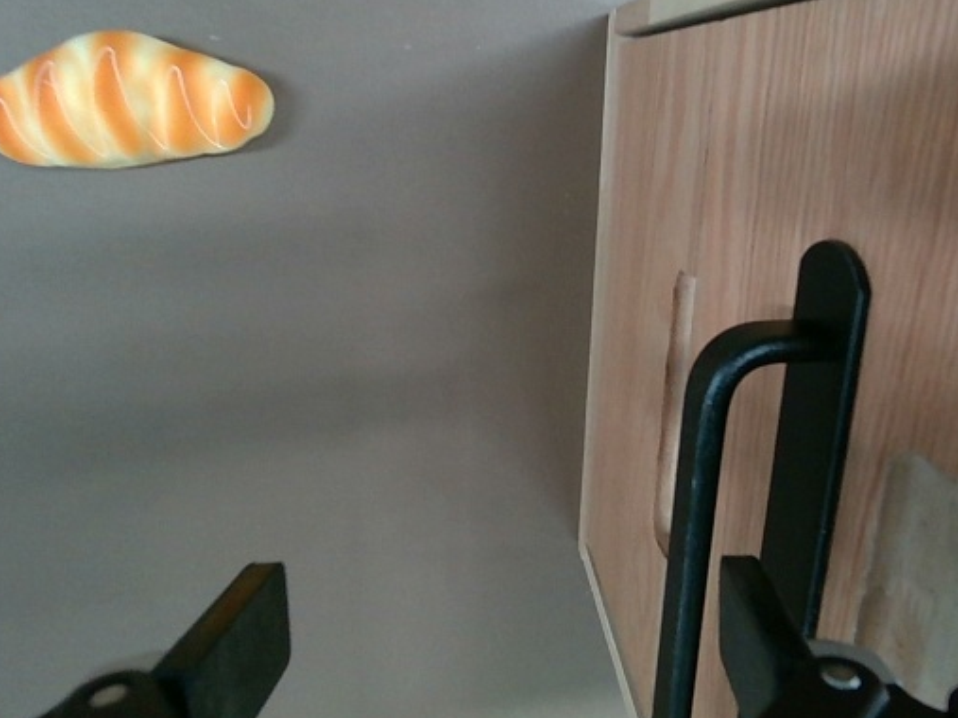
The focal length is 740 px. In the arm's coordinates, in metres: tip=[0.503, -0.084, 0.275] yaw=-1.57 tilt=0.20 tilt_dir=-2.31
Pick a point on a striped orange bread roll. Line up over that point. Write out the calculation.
Striped orange bread roll: at (119, 99)
Where the gripper would land: (457, 251)
Offset right in the picture ≈ -0.155 m
Offset up in the picture ≈ 0.090 m
Picture right, in the arm's axes = (cos(yaw), sin(yaw)) = (cos(-1.57), sin(-1.57)) = (0.001, -1.000)
Picture up, in the arm's axes = (-sin(yaw), cos(yaw)) = (1.000, 0.001)
Move = offset right · picture right + offset up · picture up = -0.155 · (0.001, -1.000) + 0.090 · (1.000, 0.001) = (0.090, 0.155) m
New position = tip + move = (0.503, -0.084) + (0.090, 0.155) = (0.593, 0.071) m
Distance to move = √(0.090² + 0.155²) = 0.179 m
Lined up before moving (within 0.02 m)? 0.179 ≥ 0.02, so no
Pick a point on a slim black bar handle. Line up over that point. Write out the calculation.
Slim black bar handle: at (700, 499)
Where the gripper would land: (457, 251)
Offset right in the picture ≈ 0.054 m
Offset up in the picture ≈ -0.007 m
Picture right, in the arm's axes = (cos(yaw), sin(yaw)) = (cos(-1.57), sin(-1.57)) = (0.001, -1.000)
Picture up, in the arm's axes = (-sin(yaw), cos(yaw)) = (1.000, 0.001)
Move = offset right · picture right + offset up · picture up = 0.054 · (0.001, -1.000) + (-0.007) · (1.000, 0.001) = (-0.007, -0.054) m
New position = tip + move = (0.503, -0.084) + (-0.007, -0.054) = (0.496, -0.138) m
Distance to move = √((-0.007)² + (-0.054)²) = 0.054 m
Lined up before moving (within 0.02 m)? 0.054 ≥ 0.02, so no
